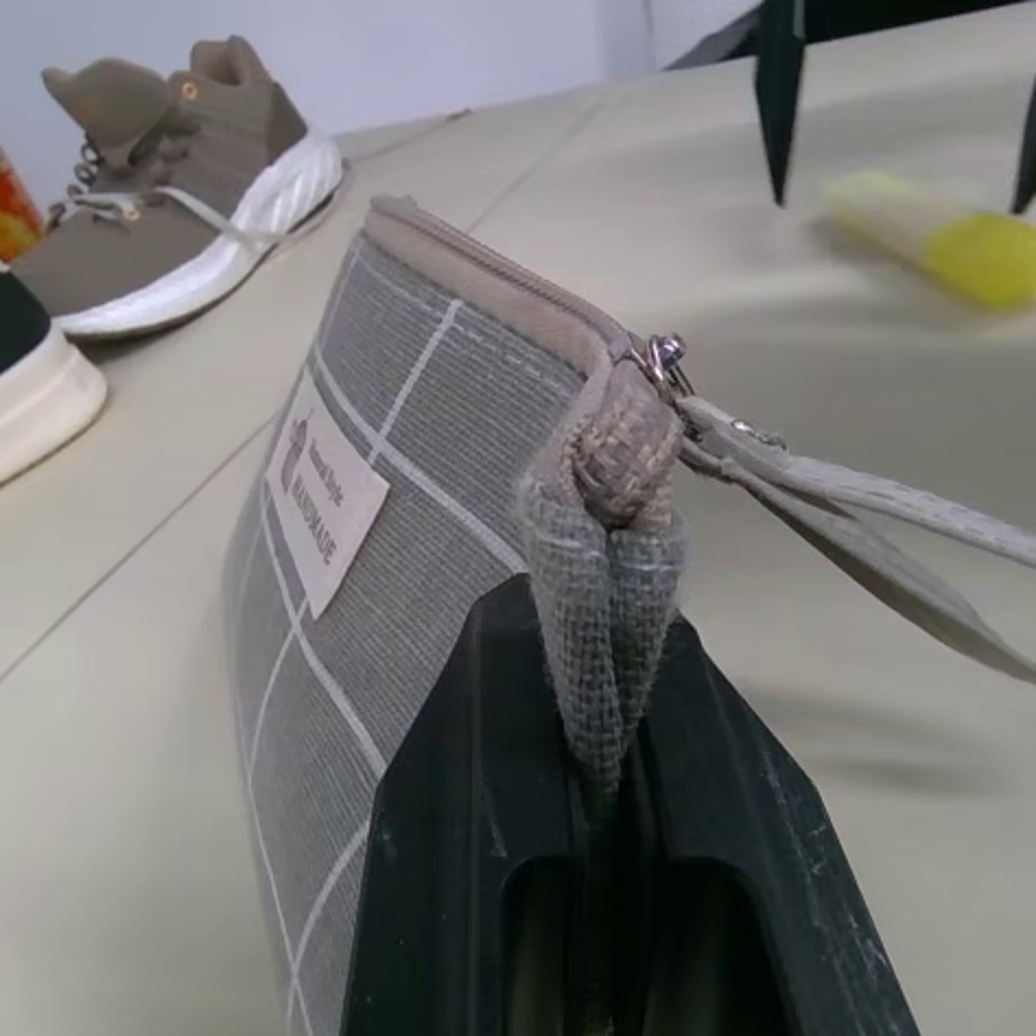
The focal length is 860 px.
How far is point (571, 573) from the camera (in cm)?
6.3
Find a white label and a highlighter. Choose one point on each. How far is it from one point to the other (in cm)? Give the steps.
White label: pixel (328, 492), depth ≈ 14.9 cm
Highlighter: pixel (989, 256), depth ≈ 25.4 cm
Offset in the image plane ≈ 19.4 cm
Depth offset = 25.4 - 14.9 = 10.5 cm
Straight-line distance = √(offset in the image plane² + depth offset²) = √(19.4² + 10.5²) = 22.1 cm
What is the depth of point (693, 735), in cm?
6.4
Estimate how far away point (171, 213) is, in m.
0.466
